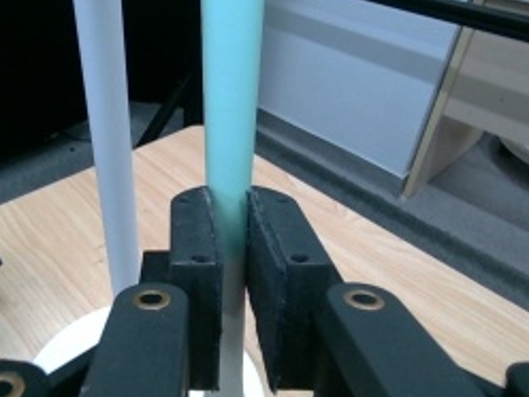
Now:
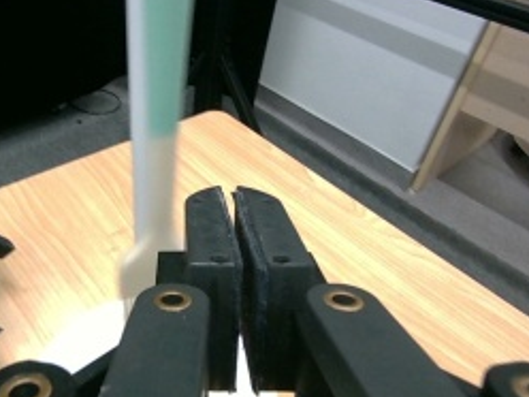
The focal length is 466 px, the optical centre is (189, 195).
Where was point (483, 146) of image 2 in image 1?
[471, 149]
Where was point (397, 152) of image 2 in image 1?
[386, 160]
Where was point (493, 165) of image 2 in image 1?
[483, 167]
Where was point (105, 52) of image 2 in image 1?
hidden
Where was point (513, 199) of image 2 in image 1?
[504, 199]
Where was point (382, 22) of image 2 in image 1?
[361, 35]
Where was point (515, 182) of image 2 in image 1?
[505, 182]
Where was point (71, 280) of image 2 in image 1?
[60, 292]
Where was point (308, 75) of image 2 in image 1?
[293, 91]
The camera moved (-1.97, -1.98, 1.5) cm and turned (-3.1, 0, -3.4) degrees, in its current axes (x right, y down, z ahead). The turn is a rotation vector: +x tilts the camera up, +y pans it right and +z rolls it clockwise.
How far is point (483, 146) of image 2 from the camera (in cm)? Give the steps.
In image 1: (471, 149)
Lens distortion: small
With the camera's turn undone = (471, 149) rotated by (3.1, 0, 3.4) degrees = (476, 140)
Shift in x = 476 − 483 = -7 px, too small to triangulate
Estimated depth ≈ 180.0 cm
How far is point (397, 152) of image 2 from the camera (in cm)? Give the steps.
In image 1: (386, 160)
Lens distortion: small
With the camera's turn undone = (386, 160) rotated by (3.1, 0, 3.4) degrees = (389, 146)
Shift in x = 389 − 397 = -8 px, too small to triangulate
Estimated depth ≈ 155.0 cm
